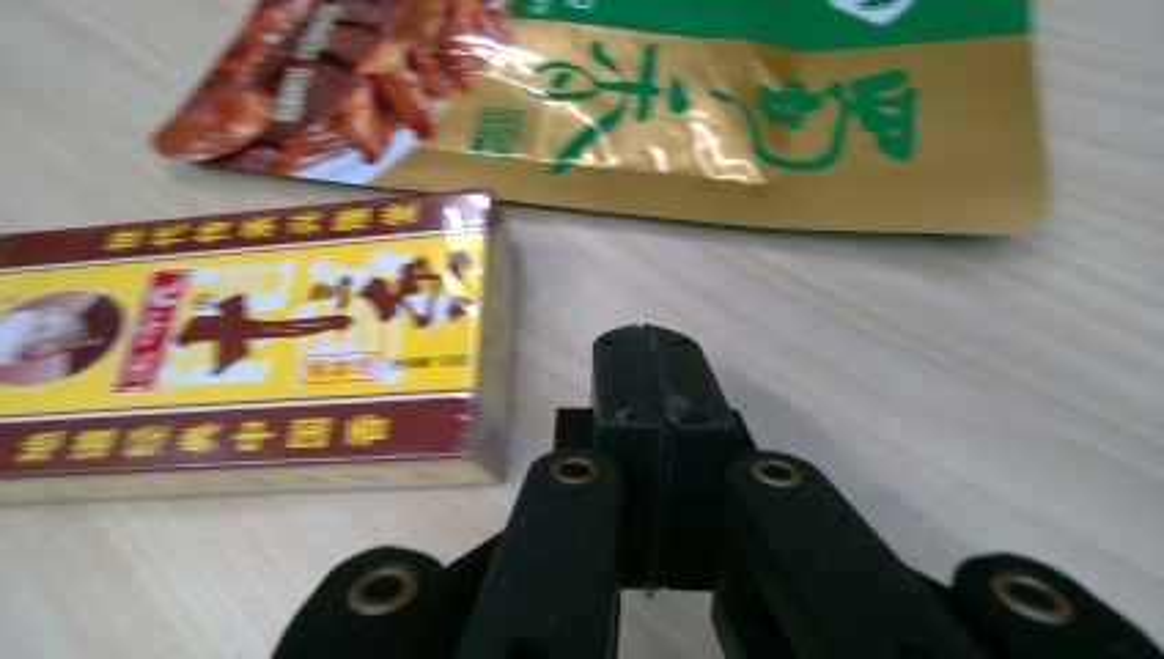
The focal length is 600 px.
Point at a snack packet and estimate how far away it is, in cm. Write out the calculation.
Location: (835, 116)
Endpoints: (174, 116), (1036, 116)
Apparent size = 1036 - 174 = 862 px
Real size ≈ 22.8 cm
Depth = focal length * real size / apparent size = 600 * 22.8 / 862 = 15.9 cm
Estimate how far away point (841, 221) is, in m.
0.134
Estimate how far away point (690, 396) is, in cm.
8.0
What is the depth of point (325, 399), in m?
0.112
